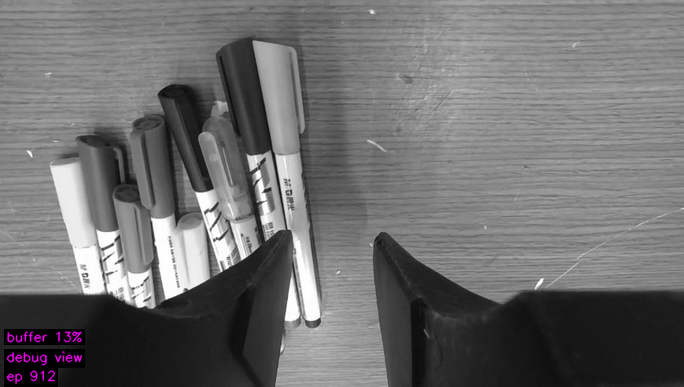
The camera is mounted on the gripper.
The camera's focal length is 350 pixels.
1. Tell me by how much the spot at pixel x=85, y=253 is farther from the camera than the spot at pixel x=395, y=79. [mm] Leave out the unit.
21
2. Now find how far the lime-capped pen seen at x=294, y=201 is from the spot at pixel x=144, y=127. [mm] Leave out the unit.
64
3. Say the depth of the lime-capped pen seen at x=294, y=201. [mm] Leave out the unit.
148
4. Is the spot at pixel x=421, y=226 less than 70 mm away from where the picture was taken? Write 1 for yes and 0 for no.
0
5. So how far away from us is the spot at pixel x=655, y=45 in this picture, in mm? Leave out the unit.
133
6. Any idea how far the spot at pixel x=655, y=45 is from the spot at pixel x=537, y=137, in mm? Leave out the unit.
51
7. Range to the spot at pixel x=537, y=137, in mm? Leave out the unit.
149
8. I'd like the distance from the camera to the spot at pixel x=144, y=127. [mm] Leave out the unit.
132
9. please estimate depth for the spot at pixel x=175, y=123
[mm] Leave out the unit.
130
